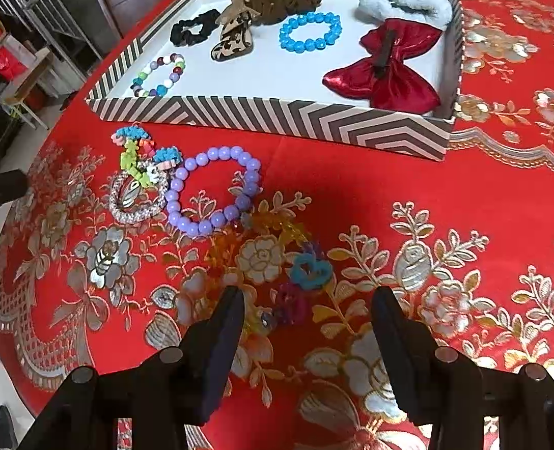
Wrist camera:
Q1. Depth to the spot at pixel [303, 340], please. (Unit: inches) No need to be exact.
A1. Approx. 6 in.

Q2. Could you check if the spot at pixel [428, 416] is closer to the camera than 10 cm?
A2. Yes.

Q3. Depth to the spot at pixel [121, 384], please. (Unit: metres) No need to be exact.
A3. Approx. 0.07 m.

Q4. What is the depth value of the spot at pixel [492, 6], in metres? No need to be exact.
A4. Approx. 0.22 m.

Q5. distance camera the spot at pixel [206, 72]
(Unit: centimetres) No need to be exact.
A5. Approx. 27 cm.

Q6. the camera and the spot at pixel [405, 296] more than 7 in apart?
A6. No.

